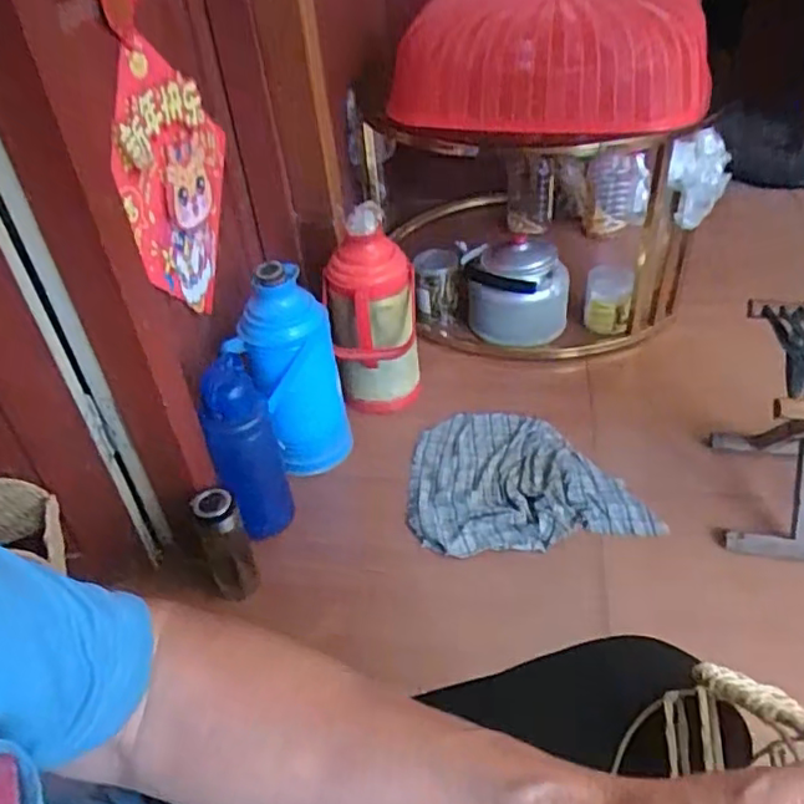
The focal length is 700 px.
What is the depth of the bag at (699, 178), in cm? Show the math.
Endpoints: (699, 130), (698, 226)
Real size ≈ 18.0 cm
Size in the image = √((699 - 698)² + (226 - 130)²) = 96 px
Distance from the camera = focal length · real size / size in the image = 700 · 18.0 / 96 = 131.2 cm
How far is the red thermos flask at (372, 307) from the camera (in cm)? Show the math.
Endpoints: (362, 202), (376, 412)
Real size ≈ 37.8 cm
Size in the image = √((376 - 362)² + (412 - 202)²) = 210 px
Distance from the camera = focal length · real size / size in the image = 700 · 37.8 / 210 = 126.0 cm
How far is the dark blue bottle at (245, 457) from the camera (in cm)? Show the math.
Endpoints: (217, 356), (271, 537)
Real size ≈ 29.4 cm
Size in the image = √((271 - 217)² + (537 - 356)²) = 189 px
Distance from the camera = focal length · real size / size in the image = 700 · 29.4 / 189 = 108.9 cm
